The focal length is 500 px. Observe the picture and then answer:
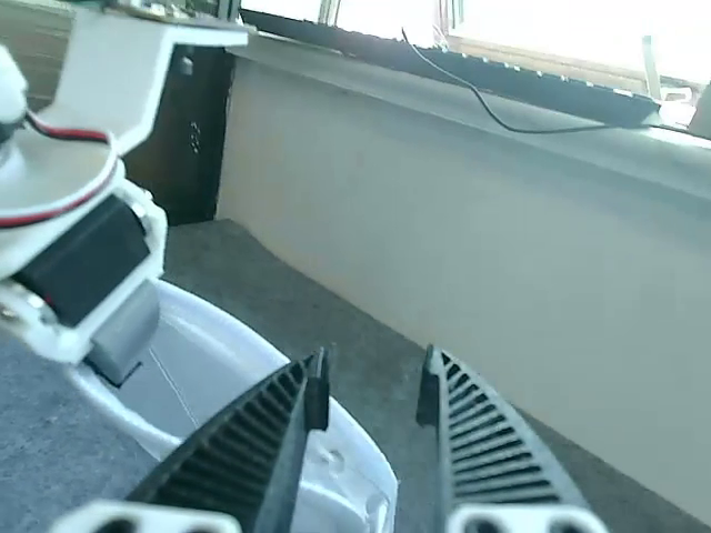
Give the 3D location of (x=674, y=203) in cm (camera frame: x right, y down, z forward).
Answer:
(22.7, -4.7, 37.2)

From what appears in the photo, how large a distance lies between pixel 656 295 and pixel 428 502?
23.8 centimetres

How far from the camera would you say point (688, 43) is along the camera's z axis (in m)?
0.701

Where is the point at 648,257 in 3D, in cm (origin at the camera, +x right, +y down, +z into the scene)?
(21.9, -0.8, 39.4)

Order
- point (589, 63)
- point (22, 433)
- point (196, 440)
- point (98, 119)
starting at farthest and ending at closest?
point (589, 63) > point (22, 433) > point (98, 119) > point (196, 440)

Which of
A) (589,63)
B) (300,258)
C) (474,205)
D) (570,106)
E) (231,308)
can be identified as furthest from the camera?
(589,63)

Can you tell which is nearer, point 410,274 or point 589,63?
point 410,274

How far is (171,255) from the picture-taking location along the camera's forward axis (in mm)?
628

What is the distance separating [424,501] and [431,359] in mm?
281

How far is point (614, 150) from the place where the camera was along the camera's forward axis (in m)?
0.369

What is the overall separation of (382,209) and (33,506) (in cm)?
40.5

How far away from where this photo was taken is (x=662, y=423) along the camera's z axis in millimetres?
414

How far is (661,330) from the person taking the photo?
40.0 cm

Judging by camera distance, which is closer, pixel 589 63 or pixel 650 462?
pixel 650 462

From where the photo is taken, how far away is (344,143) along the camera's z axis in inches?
23.10

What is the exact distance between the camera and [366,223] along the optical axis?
0.589 metres

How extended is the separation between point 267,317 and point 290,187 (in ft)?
0.662

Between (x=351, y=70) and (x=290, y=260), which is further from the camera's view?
(x=290, y=260)

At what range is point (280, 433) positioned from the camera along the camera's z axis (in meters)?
0.097

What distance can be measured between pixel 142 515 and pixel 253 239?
0.688 meters

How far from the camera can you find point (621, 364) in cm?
42.6

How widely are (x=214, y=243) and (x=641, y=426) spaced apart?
0.547 m

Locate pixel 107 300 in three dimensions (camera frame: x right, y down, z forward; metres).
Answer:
(-0.081, 0.010, 0.155)
